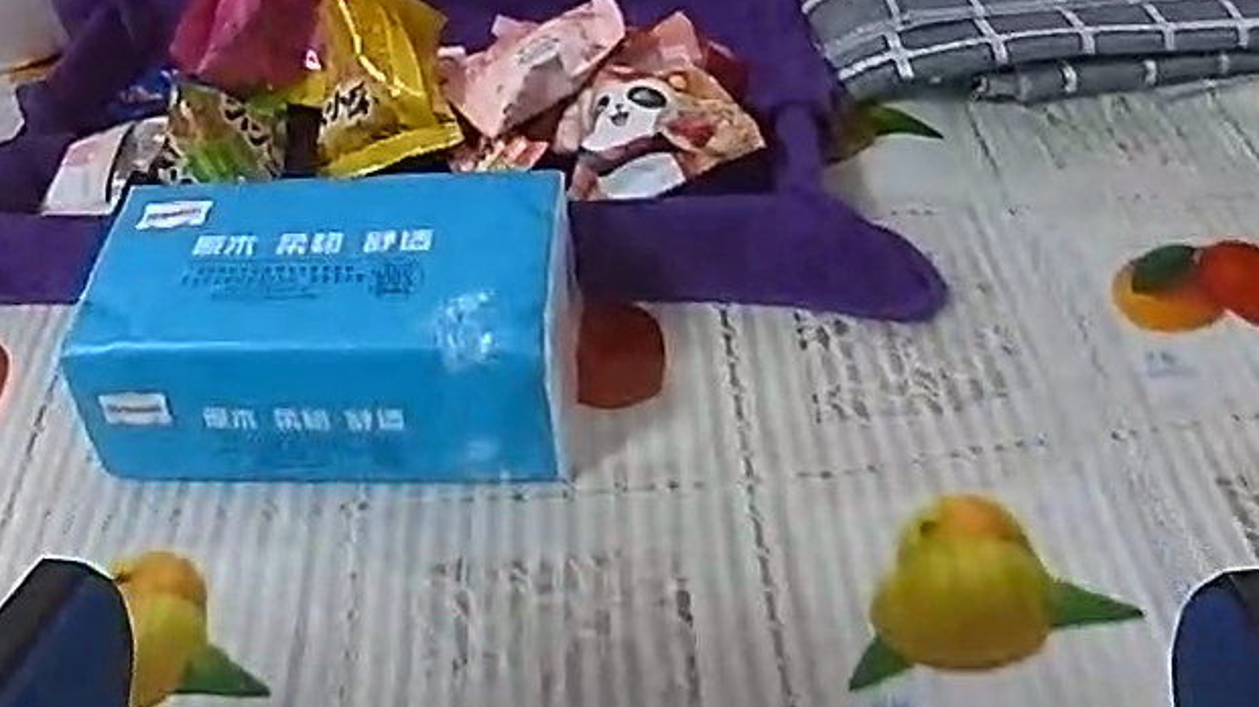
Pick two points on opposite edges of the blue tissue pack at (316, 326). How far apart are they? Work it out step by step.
Real span ~ 9.7 cm
Edge pixels: (316, 179), (316, 480)
Span in pixels = 480 - 179 = 301 px
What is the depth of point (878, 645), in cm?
32.5
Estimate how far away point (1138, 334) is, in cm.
41.5
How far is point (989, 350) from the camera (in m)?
0.416
